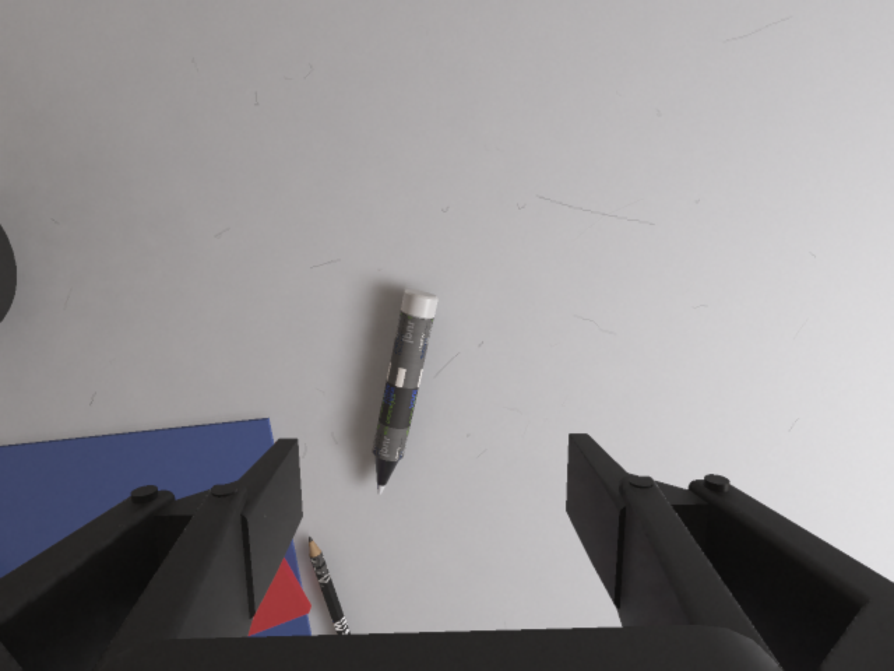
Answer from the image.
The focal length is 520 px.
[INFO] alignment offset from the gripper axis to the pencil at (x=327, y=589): Left: 2.5 inches, then down: 5.6 inches
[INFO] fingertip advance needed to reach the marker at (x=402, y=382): 5.2 inches
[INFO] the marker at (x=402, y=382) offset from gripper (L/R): Left: 0.6 inches
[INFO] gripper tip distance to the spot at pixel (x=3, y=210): 10.8 inches
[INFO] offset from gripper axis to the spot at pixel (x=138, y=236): Left: 6.0 inches, then up: 2.4 inches
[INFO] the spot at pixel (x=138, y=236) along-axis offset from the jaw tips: 5.9 inches
